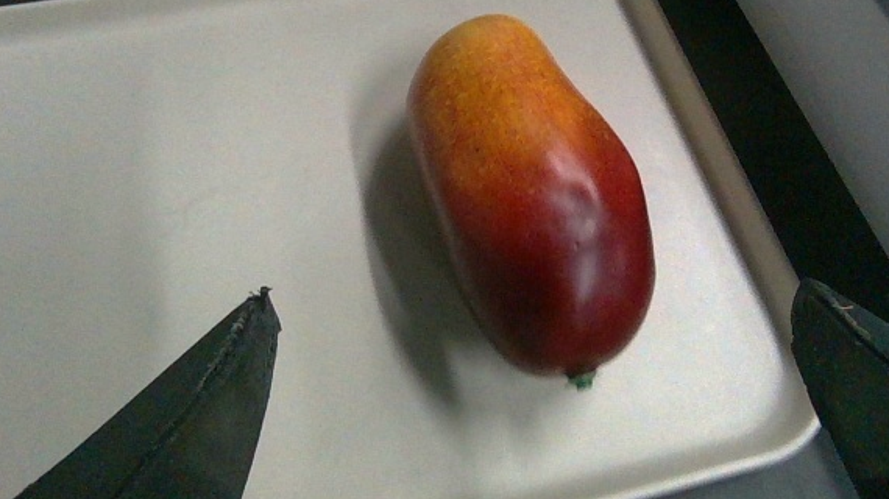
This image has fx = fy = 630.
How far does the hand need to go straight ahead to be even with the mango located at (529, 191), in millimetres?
61 millimetres
